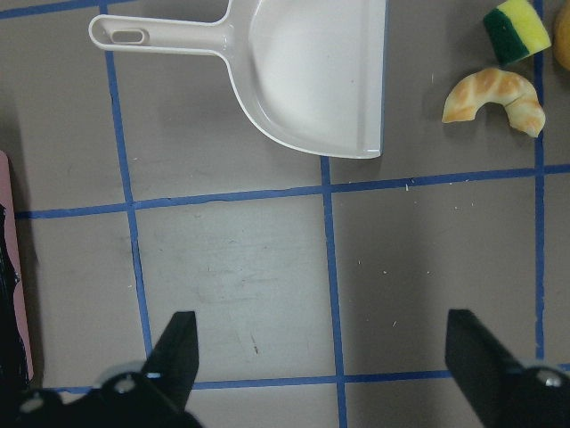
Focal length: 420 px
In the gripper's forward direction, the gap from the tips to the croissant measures 306 mm.
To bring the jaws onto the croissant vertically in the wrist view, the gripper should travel 112 mm up.
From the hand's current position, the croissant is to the right.
